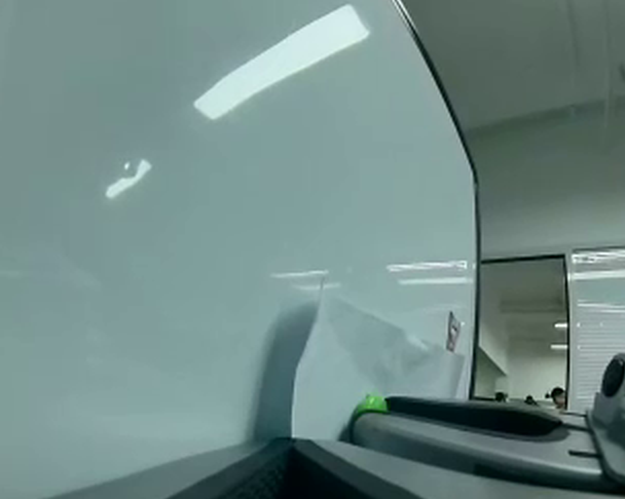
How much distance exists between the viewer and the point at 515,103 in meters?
2.371

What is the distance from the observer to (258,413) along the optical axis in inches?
3.71

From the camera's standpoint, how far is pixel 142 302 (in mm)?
70

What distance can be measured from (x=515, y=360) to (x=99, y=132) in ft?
11.696

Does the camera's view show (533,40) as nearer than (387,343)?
No

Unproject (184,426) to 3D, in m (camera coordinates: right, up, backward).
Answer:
(-0.036, -0.049, -0.073)

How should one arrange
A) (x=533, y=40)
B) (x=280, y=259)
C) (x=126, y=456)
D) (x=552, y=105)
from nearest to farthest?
(x=126, y=456) → (x=280, y=259) → (x=533, y=40) → (x=552, y=105)

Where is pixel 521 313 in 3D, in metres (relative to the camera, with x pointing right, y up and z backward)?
(1.976, -0.553, -2.601)

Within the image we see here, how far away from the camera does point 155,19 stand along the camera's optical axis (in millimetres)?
80

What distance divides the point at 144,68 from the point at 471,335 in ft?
1.501

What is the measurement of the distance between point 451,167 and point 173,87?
1.188 feet

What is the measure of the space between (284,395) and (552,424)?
0.120 metres

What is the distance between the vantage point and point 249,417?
3.59 inches

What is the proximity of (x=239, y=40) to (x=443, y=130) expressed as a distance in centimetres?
32.2

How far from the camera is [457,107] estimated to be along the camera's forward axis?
8.312 ft

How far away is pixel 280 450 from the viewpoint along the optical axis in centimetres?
9.2

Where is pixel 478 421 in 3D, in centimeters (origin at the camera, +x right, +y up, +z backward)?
(8.2, -8.2, -12.8)

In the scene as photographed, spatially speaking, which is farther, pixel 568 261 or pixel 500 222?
pixel 500 222

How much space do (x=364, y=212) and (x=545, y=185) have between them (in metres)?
2.920

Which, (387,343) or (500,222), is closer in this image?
(387,343)

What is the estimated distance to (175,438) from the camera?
2.77 inches

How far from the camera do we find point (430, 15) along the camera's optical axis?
6.101 ft

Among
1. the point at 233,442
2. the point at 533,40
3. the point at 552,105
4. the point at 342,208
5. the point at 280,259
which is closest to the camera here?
the point at 233,442
